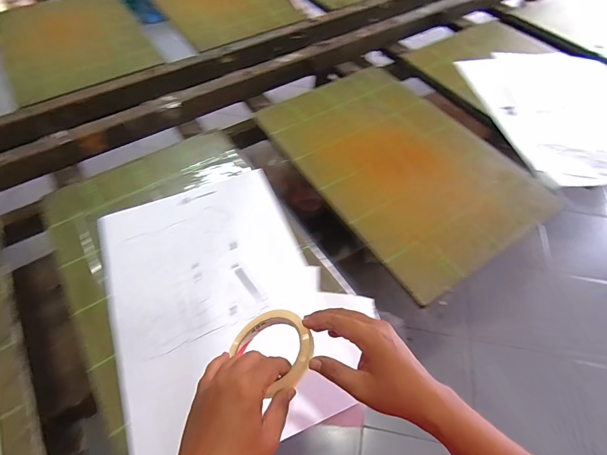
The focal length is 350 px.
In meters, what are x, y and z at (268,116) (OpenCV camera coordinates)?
(-0.083, -0.263, 0.832)

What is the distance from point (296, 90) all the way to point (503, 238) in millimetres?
967

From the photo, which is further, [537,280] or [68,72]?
[537,280]

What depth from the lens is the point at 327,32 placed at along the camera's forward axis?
105.6cm

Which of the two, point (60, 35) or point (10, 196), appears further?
point (60, 35)

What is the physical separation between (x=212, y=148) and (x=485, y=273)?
1.356m

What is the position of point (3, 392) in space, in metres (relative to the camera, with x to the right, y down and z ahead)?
(-0.424, 0.234, 0.498)

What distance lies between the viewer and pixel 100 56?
1.015 metres

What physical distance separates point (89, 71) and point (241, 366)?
1.035 m

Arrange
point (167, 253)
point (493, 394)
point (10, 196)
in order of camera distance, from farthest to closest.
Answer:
point (493, 394)
point (10, 196)
point (167, 253)

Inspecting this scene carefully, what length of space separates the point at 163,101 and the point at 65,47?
45.8 cm

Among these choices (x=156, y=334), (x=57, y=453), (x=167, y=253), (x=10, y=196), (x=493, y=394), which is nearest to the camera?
(x=156, y=334)

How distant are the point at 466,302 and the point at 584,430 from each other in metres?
0.607

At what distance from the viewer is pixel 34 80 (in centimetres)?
94.6

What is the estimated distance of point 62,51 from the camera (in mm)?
1005

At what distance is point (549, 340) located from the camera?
1.516m

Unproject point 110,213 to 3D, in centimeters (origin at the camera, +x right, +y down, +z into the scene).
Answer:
(-36.9, -2.6, 67.0)

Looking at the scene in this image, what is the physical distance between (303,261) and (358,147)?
0.988 feet

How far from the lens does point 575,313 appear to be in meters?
1.541

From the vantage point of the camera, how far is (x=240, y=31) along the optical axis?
1.108 meters

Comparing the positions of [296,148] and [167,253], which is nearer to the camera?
[167,253]

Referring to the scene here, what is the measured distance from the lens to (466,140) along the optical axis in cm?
78.4

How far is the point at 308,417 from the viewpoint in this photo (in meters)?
0.479
